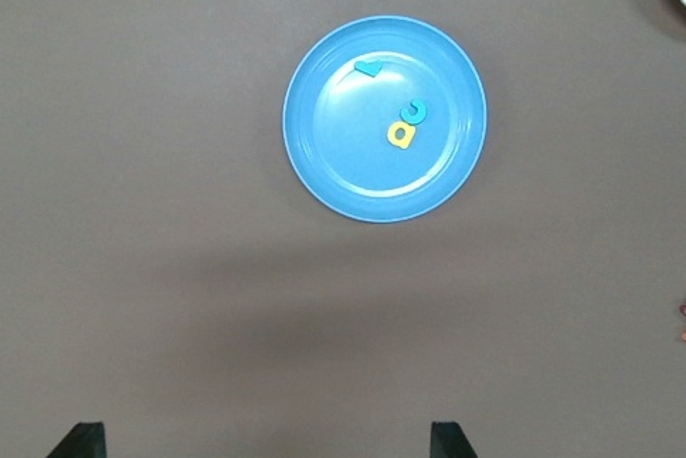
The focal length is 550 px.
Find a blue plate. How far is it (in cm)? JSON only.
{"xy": [383, 121], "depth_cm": 54.7}
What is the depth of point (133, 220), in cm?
57.5
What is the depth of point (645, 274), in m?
0.578
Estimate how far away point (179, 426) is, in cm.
61.8
